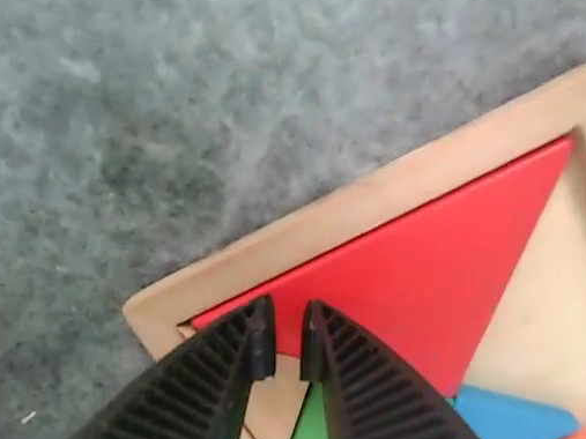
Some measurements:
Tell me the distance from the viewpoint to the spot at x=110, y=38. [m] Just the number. 0.117
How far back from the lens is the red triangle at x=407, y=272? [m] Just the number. 0.123
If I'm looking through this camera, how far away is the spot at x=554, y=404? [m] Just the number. 0.138
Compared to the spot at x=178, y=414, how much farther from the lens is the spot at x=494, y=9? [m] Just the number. 0.024
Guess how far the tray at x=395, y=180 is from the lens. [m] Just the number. 0.118
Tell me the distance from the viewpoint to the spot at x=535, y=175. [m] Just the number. 0.115
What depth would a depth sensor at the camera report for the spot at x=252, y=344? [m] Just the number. 0.112
